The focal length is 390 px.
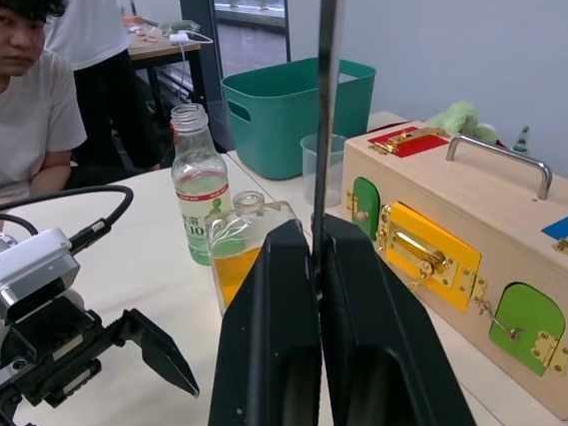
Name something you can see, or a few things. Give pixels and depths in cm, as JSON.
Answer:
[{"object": "seated person", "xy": [10, 124], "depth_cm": 87.5}]

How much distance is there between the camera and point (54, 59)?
90.2cm

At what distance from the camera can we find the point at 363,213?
46.3cm

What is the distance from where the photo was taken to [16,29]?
0.706 m

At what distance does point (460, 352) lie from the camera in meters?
0.370

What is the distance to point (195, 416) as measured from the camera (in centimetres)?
33.1

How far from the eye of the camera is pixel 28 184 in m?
0.935

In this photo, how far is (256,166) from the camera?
2.221ft

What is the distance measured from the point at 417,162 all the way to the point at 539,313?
182 mm

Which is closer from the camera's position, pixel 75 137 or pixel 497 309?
pixel 497 309

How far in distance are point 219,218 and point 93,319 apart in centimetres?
15.2

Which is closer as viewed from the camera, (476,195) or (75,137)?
(476,195)

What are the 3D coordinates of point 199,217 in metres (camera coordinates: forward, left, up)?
(0.457, 0.098, -0.005)

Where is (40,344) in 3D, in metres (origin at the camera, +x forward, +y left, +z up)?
(0.221, 0.140, -0.075)

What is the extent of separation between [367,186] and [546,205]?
174 millimetres

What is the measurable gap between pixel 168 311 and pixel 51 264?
23.2 centimetres

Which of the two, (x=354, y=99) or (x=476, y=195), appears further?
(x=354, y=99)

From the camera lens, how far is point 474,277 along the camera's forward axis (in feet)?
1.145
